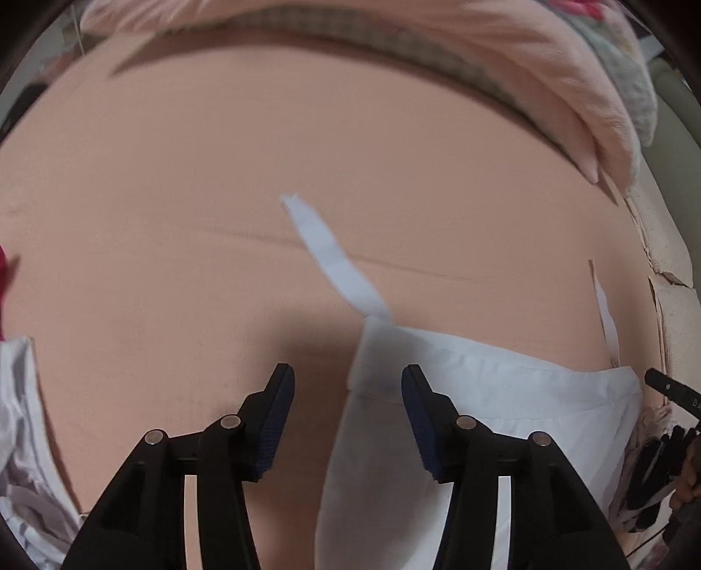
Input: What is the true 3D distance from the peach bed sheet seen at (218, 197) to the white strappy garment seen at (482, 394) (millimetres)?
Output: 242 mm
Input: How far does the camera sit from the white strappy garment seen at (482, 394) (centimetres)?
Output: 16.5 cm
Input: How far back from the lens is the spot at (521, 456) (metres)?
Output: 0.062 m
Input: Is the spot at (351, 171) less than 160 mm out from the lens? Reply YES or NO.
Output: NO
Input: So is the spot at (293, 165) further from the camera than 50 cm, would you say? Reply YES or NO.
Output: NO
